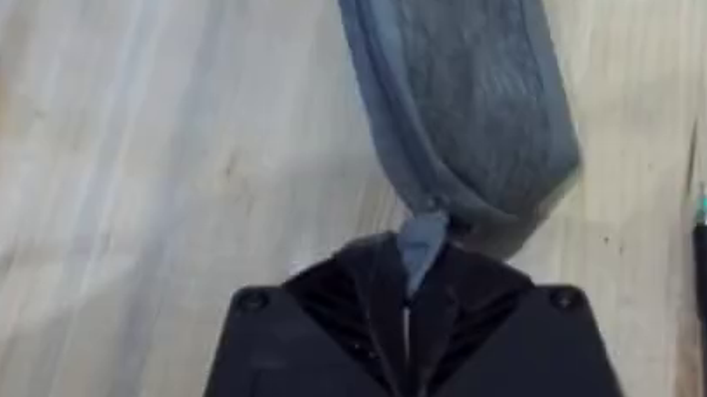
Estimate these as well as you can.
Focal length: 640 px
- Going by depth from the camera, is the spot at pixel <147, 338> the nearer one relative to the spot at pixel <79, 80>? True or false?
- True.
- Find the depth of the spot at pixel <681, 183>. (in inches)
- 9.5 inches.
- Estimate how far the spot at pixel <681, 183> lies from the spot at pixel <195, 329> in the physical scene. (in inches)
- 8.8 inches.
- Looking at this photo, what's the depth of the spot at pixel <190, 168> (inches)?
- 13.2 inches.
